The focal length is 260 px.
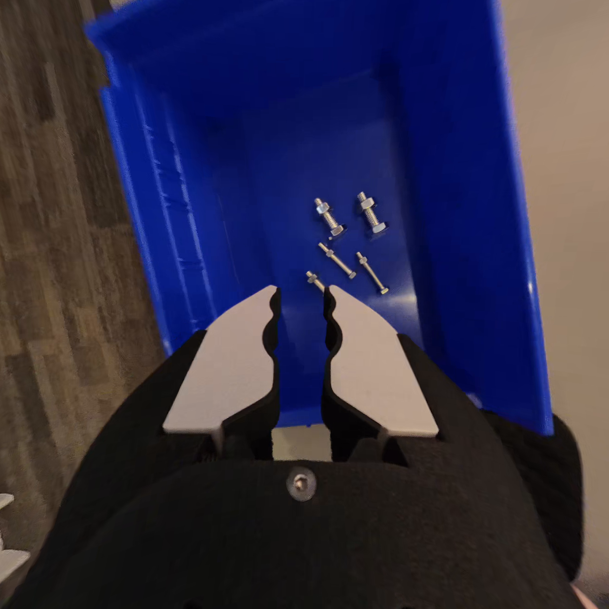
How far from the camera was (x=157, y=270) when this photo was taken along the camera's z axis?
169 millimetres

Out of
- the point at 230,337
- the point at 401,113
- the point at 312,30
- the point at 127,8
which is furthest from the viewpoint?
the point at 401,113

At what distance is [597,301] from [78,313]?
64.62 inches

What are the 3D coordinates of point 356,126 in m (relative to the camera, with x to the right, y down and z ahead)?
(0.045, -0.156, 0.224)

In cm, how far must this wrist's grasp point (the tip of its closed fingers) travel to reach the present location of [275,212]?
13.2

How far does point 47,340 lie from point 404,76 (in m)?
1.750

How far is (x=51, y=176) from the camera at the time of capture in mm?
1146

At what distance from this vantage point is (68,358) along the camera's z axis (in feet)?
4.096

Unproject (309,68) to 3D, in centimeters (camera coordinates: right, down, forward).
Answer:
(0.4, -19.1, 20.6)

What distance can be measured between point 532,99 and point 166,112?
28.9cm

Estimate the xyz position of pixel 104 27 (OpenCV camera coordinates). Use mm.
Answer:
(-119, -165, 152)

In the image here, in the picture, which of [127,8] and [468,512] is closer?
[468,512]

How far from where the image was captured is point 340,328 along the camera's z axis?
3.82 inches

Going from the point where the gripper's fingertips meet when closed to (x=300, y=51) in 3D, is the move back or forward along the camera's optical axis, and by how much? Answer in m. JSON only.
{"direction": "forward", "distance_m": 0.046}

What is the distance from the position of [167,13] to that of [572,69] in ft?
0.945

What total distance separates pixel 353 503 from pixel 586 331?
0.281 m

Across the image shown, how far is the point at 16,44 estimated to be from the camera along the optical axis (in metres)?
1.105

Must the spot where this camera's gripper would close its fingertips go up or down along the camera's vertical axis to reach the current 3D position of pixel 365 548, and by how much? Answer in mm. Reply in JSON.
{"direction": "down", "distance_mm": 48}

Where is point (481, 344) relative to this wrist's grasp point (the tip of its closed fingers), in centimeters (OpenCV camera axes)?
(12.2, 3.5, 3.0)

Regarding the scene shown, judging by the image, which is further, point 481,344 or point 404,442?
point 481,344

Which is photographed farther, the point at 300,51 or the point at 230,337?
the point at 300,51

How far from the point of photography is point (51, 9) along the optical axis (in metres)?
1.055

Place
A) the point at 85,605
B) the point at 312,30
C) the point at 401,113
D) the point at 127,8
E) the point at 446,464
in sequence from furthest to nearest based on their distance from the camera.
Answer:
the point at 401,113 > the point at 312,30 > the point at 127,8 > the point at 446,464 > the point at 85,605

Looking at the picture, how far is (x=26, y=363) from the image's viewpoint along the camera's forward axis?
1302 millimetres

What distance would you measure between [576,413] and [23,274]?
75.28 inches

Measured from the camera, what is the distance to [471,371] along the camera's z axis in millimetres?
193

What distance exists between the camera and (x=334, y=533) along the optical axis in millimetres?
43
